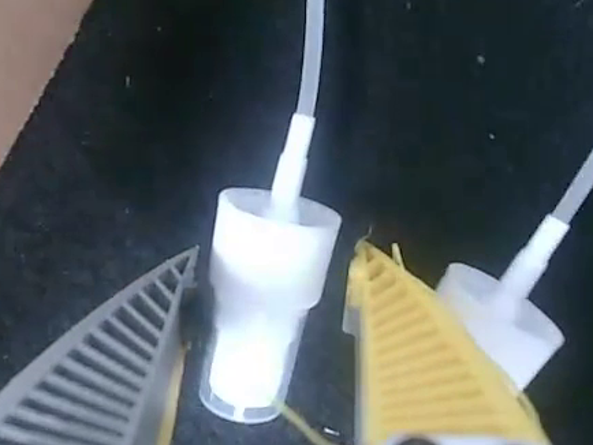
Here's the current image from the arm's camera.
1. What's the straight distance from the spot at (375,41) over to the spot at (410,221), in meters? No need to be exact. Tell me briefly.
The distance separating the spot at (375,41) and the spot at (410,221) is roughly 0.04 meters.
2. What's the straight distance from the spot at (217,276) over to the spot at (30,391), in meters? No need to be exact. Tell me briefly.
The distance separating the spot at (217,276) and the spot at (30,391) is roughly 0.04 meters.
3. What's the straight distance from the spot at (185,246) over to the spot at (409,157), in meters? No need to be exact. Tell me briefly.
The distance separating the spot at (185,246) and the spot at (409,157) is roughly 0.05 meters.
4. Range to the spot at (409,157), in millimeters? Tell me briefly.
In camera coordinates, the spot at (409,157) has a depth of 133 millimeters.
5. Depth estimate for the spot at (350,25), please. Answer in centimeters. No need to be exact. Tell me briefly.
The spot at (350,25) sits 13 centimeters from the camera.
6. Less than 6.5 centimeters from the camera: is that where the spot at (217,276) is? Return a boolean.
false
